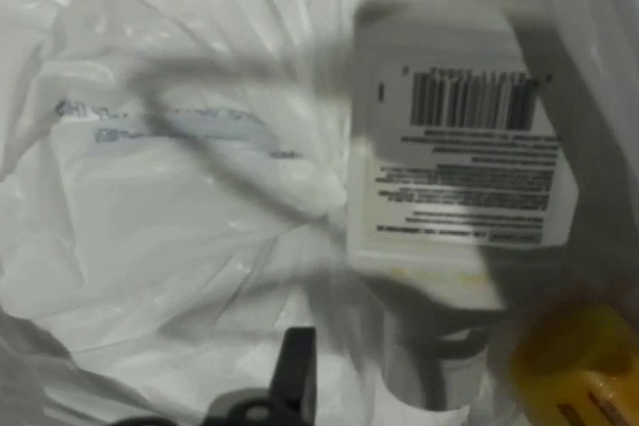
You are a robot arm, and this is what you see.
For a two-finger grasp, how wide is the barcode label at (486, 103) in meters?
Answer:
0.011 meters
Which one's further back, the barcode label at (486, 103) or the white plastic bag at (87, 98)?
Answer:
the white plastic bag
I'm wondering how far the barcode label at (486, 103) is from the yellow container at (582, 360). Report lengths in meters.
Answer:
0.082 meters
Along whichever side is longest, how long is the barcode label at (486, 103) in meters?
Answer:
0.027 meters
